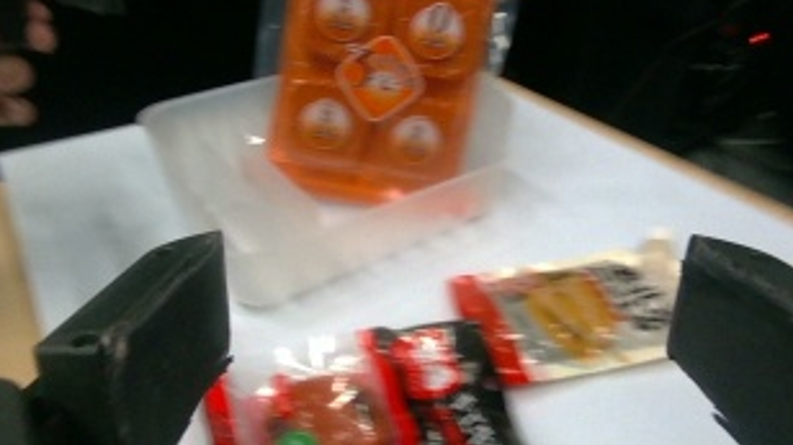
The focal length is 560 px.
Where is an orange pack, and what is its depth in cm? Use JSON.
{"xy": [387, 1], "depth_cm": 39.8}
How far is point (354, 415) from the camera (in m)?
0.267
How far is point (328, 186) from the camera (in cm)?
43.7
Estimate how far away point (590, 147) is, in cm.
53.5
